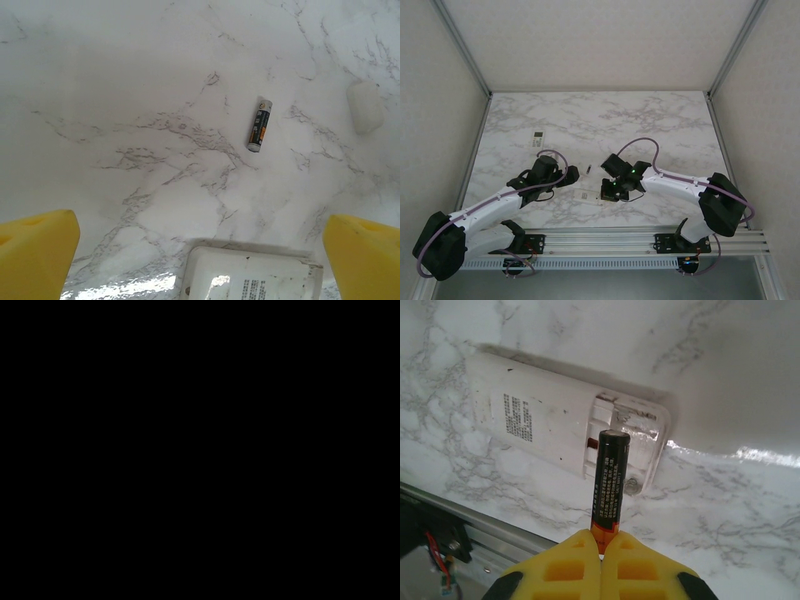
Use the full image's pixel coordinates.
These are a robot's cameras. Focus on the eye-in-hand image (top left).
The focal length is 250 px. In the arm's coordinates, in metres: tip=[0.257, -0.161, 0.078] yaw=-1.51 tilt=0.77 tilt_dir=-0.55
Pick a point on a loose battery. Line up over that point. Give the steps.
Loose battery: at (259, 124)
Where the gripper would land: (149, 203)
Error right in the picture ≈ 0.084 m
Error up in the picture ≈ 0.058 m
Picture right, in the arm's axes = (cos(yaw), sin(yaw)) = (cos(-1.51), sin(-1.51)) = (0.061, -0.998)
Picture up, in the arm's axes = (-sin(yaw), cos(yaw)) = (0.998, 0.061)
Move = error right × picture right + error up × picture up = 0.084 × (0.061, -0.998) + 0.058 × (0.998, 0.061) = (0.063, -0.080) m
New position = tip + move = (0.257, -0.161) + (0.063, -0.080) = (0.320, -0.241) m
Distance to move = √(0.063² + (-0.080)²) = 0.102 m
Lined up before the move (within 0.02 m)? 0.102 ≥ 0.02, so no
